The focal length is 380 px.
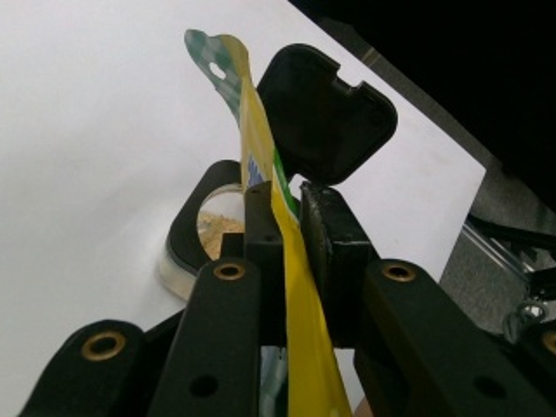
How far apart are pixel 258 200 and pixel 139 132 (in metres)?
0.23

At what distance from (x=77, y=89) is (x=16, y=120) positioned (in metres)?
0.05

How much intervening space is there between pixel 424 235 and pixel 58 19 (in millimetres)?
393

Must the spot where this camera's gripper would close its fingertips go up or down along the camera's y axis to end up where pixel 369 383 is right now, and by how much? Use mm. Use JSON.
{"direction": "down", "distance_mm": 28}

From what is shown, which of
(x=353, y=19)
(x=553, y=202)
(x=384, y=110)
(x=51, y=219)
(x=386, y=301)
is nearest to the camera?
(x=386, y=301)

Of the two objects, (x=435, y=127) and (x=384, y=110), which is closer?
(x=384, y=110)

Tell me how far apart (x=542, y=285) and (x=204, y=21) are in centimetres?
148.2

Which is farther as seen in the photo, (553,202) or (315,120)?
(553,202)

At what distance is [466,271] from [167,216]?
1.27 m

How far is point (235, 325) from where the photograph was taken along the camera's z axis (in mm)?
60

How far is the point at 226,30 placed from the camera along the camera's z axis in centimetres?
38.4

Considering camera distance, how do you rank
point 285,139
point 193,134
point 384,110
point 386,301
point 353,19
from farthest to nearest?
point 353,19 > point 193,134 > point 285,139 > point 384,110 > point 386,301

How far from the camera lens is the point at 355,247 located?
8.1 centimetres

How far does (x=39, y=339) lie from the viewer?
22.6 cm

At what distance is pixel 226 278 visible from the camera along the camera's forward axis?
7.3 centimetres

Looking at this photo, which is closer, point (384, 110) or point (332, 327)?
point (332, 327)

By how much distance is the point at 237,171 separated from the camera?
23.2 centimetres

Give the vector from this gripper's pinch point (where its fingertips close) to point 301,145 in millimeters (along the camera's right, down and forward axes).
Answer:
(11, -43, 108)

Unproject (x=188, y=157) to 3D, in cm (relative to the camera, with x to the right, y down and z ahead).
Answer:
(-7.6, -4.3, 31.3)

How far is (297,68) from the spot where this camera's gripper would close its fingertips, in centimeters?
10.7

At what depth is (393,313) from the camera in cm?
6.4

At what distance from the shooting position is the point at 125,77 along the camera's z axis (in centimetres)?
31.8

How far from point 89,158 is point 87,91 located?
64 millimetres

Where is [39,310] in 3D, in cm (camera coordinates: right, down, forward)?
(-15.5, 6.6, 23.1)

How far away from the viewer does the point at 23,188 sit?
253 millimetres

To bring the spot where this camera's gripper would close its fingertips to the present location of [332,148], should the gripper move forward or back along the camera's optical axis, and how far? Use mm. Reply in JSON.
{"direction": "forward", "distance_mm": 102}

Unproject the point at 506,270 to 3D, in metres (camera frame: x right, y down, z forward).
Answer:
(0.804, 0.218, 1.384)
